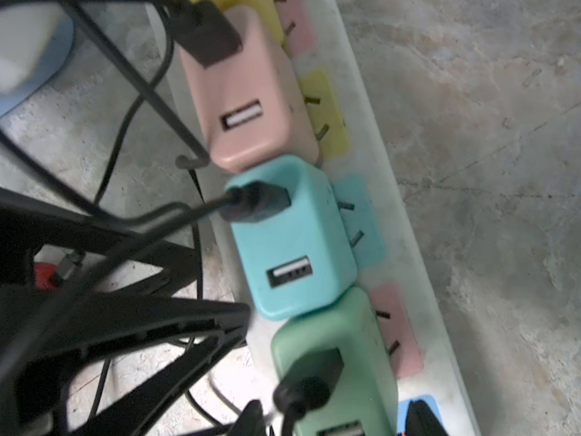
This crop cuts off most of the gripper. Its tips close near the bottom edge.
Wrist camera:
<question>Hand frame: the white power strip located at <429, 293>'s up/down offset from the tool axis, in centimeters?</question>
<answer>0.5 up</answer>
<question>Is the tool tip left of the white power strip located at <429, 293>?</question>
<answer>yes</answer>
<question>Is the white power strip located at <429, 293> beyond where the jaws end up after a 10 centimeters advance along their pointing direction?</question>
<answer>no</answer>
